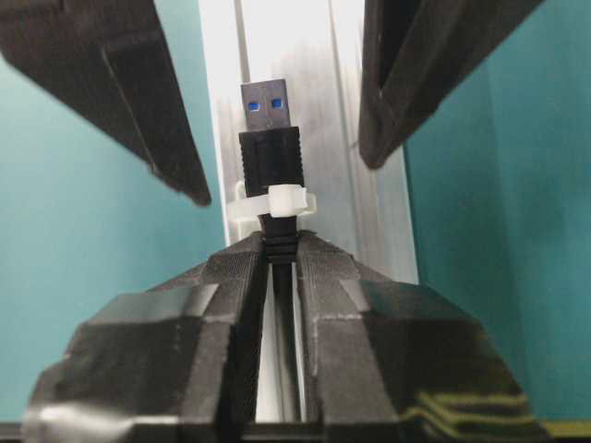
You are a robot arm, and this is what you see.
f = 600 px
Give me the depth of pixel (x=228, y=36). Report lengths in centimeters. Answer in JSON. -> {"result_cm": 19.6}
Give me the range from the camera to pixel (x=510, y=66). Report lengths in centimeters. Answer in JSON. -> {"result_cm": 22.3}
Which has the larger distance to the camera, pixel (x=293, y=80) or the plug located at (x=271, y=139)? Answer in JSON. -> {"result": "pixel (x=293, y=80)"}
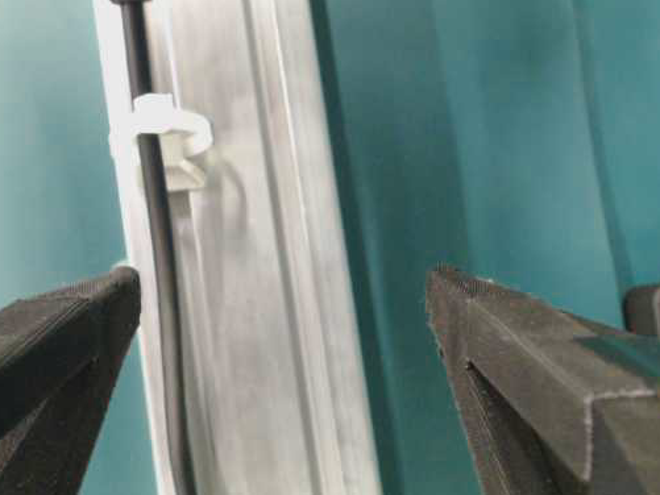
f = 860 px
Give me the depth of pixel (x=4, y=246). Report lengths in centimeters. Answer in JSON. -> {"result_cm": 25.4}
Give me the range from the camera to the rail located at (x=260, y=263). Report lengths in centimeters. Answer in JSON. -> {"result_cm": 23.8}
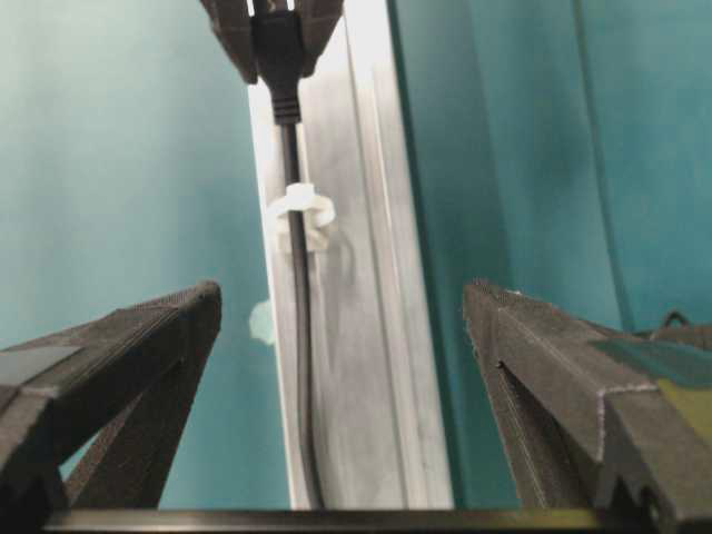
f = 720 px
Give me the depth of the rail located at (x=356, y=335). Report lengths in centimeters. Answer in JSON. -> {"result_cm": 27.9}
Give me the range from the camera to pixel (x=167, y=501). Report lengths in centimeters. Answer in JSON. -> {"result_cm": 28.9}
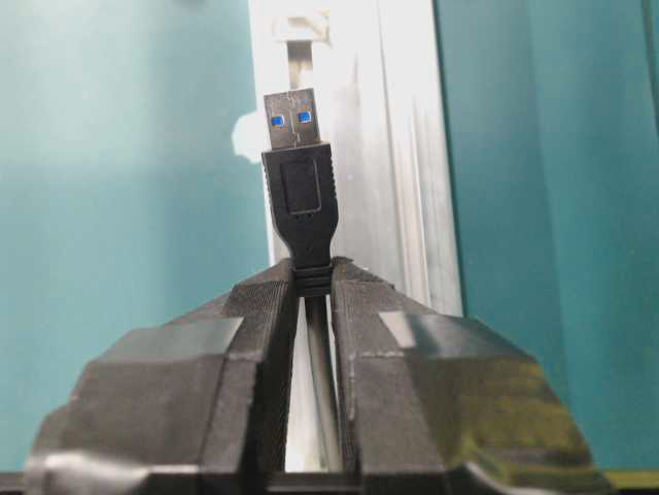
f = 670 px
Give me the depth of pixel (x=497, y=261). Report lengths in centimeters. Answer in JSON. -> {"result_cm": 23.9}
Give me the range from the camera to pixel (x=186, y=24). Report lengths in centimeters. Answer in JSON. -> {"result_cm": 23.8}
